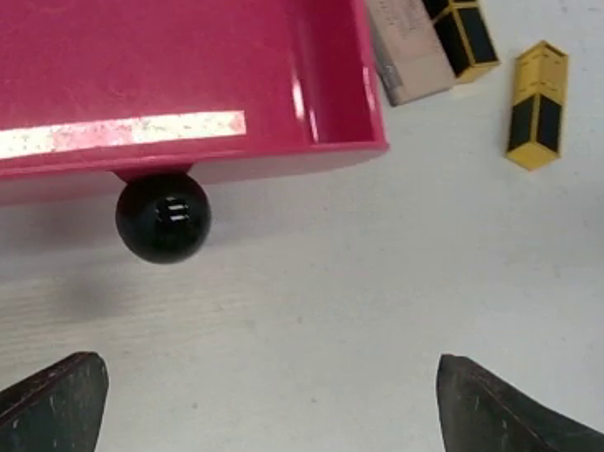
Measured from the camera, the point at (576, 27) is 0.47m away.
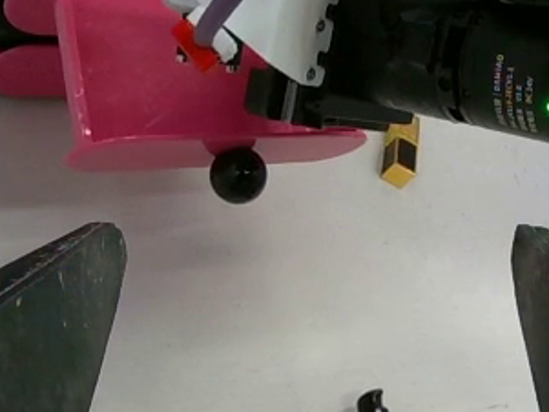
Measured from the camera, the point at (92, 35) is 0.36m away.
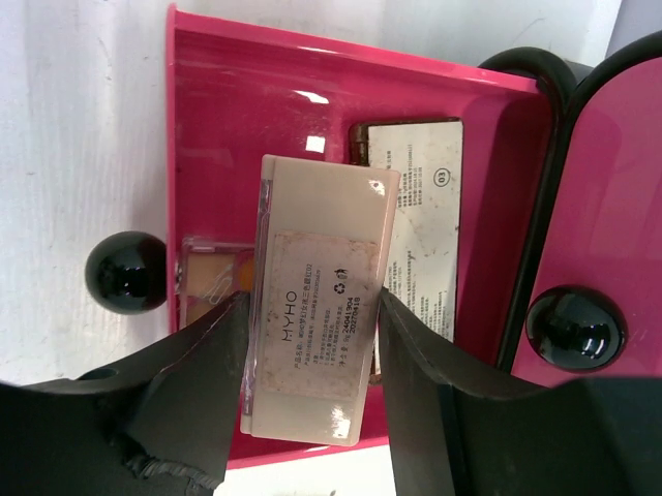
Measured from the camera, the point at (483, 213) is 0.19m away.
